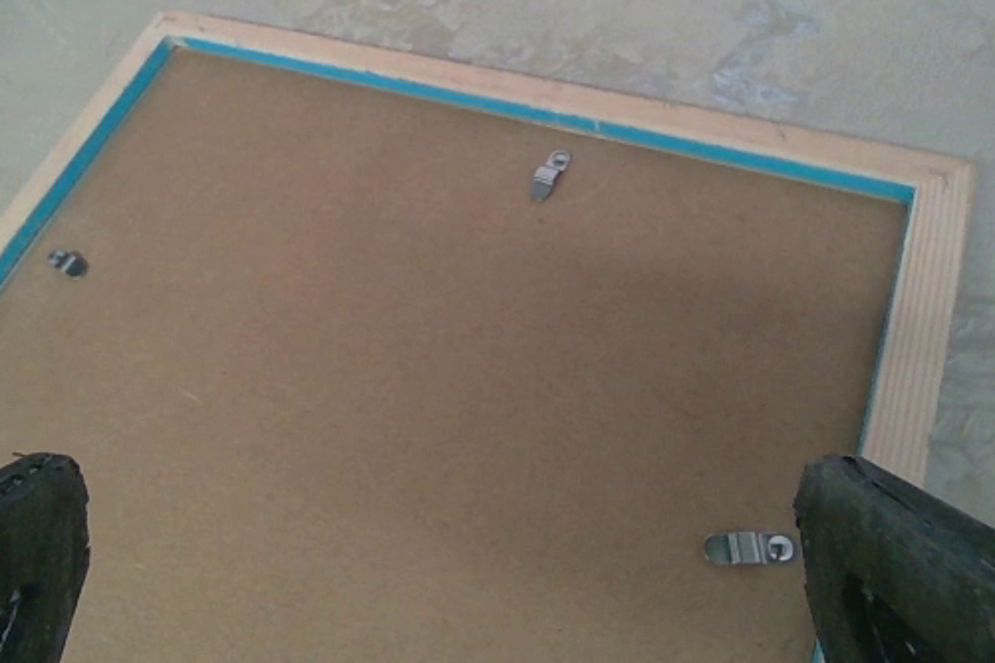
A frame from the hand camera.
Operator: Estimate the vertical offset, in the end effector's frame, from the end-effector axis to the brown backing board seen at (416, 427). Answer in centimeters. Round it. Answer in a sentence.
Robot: The TCP, moving up or down in the gripper frame to center on the brown backing board seen at (416, 427), needs to go 9cm down.
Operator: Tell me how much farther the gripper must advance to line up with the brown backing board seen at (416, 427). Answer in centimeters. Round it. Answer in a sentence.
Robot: Moving straight along its axis, the tool tip reaches the level of the brown backing board after 12cm.
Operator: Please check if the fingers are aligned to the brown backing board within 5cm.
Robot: nope
